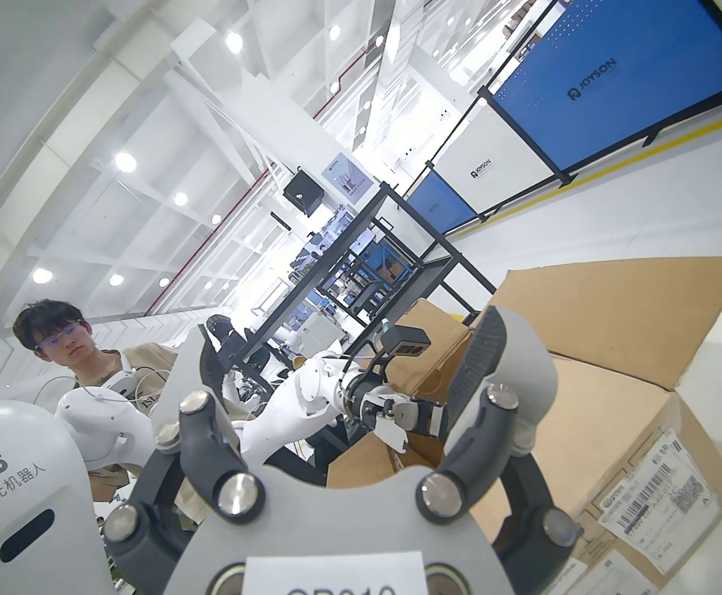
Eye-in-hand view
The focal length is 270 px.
For my depth test, please say which of the spot at x=127, y=194 and the spot at x=521, y=357 is the farther object.
A. the spot at x=521, y=357
B. the spot at x=127, y=194
Answer: B
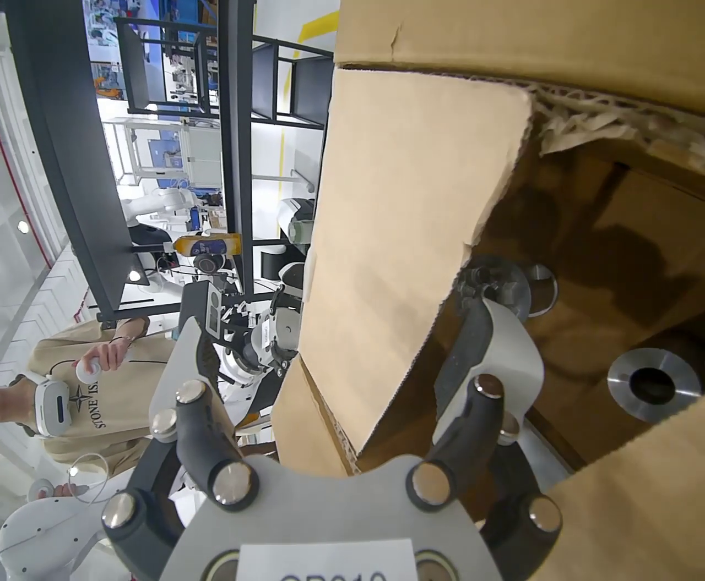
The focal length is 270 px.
For my depth test, please say which of the spot at x=568, y=203 and the spot at x=101, y=416 is the farther object.
A. the spot at x=101, y=416
B. the spot at x=568, y=203
Answer: A
